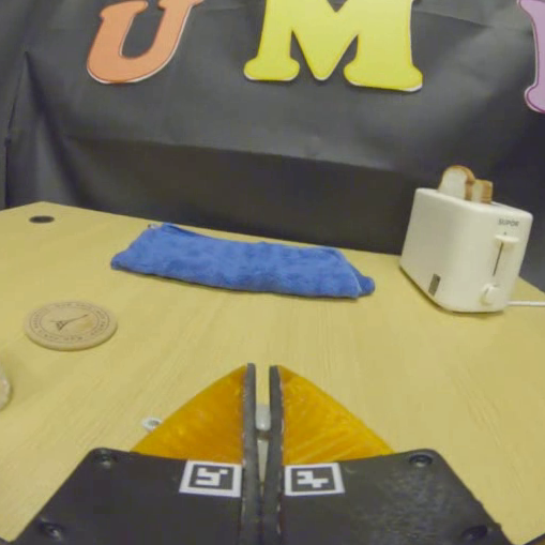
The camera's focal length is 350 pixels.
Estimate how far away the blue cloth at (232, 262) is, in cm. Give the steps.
Actual size ≈ 35.4 cm
Edges: (128, 247), (374, 283)
Size in the image = √((374 - 128)² + (283 - 247)²) = 249 px
Distance = focal length · actual size / size in the image = 350 · 35.4 / 249 = 49.8 cm
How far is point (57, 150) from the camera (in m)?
0.921
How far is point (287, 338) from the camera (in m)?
0.329
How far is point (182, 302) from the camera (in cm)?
37.9
